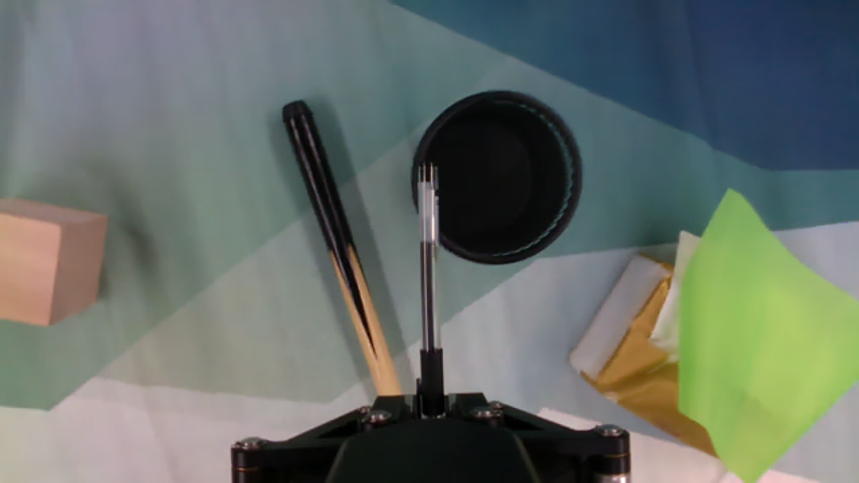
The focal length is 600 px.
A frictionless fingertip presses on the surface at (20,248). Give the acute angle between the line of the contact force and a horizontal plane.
Roughly 86 deg.
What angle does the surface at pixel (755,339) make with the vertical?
Roughly 68 deg.
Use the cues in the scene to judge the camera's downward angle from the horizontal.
Roughly 82 deg.
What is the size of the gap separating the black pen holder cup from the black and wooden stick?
Roughly 4.7 cm.
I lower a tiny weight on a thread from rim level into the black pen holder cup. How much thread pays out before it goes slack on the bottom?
Roughly 9.3 cm.
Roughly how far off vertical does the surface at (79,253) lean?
Roughly 1 deg.
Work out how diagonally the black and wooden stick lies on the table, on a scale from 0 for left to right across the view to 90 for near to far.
Roughly 73 deg.
